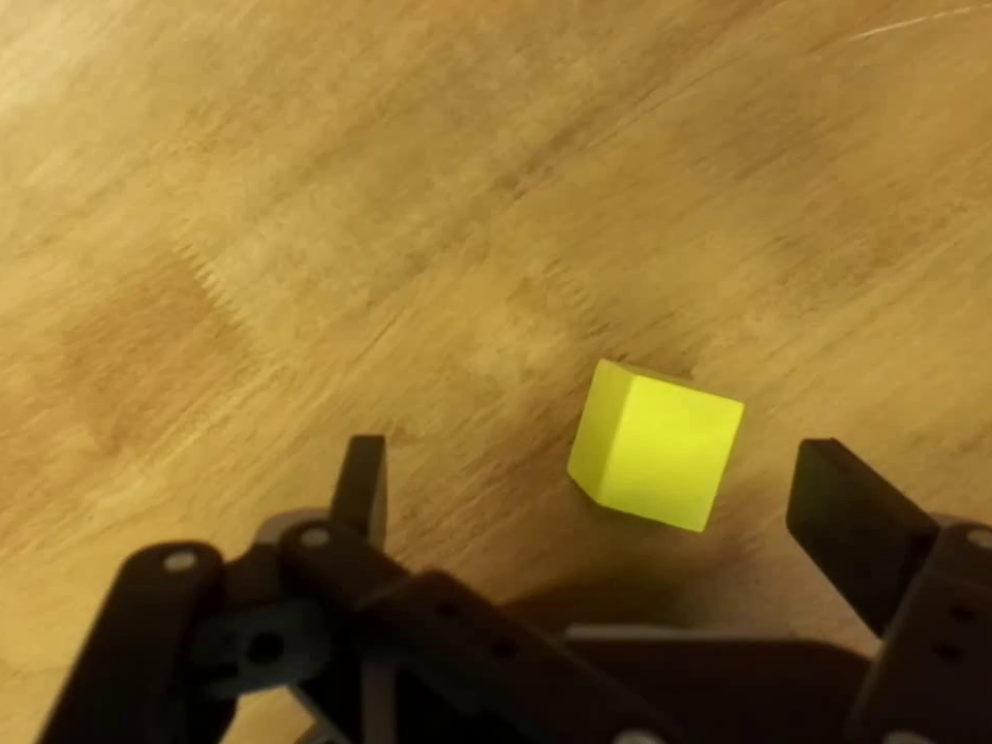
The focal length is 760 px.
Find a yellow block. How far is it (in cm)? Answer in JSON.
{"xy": [654, 437], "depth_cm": 18.5}
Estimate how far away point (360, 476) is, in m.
0.136
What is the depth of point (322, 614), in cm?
10.7
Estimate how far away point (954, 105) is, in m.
0.196
